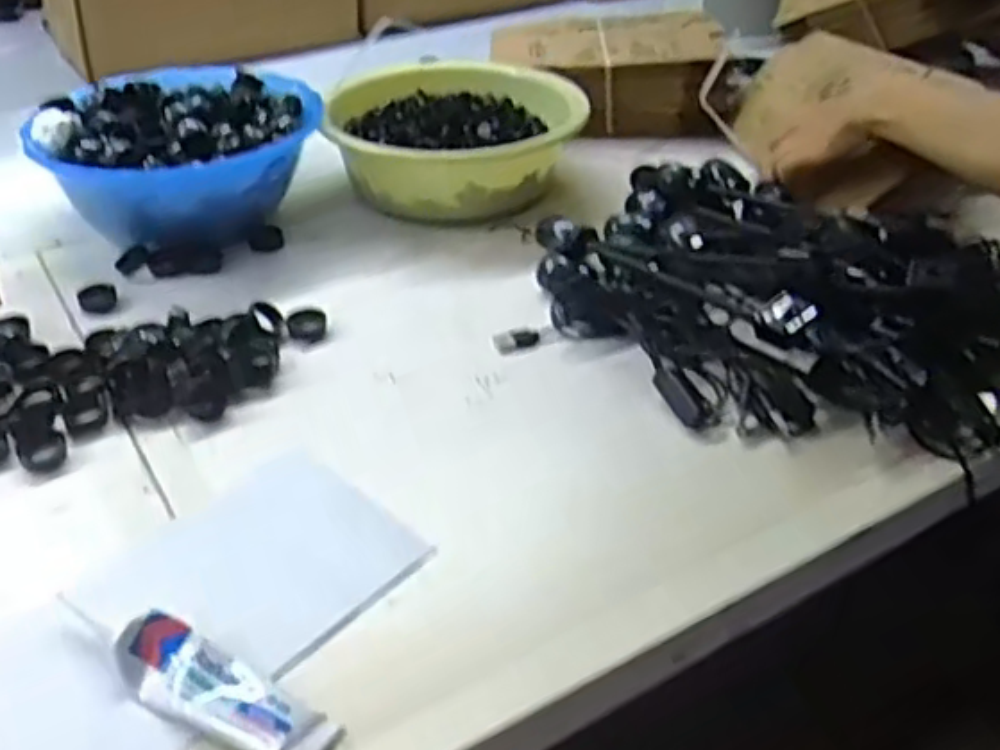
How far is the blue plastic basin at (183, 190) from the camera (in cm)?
86.0
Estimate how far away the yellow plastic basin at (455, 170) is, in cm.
90.9
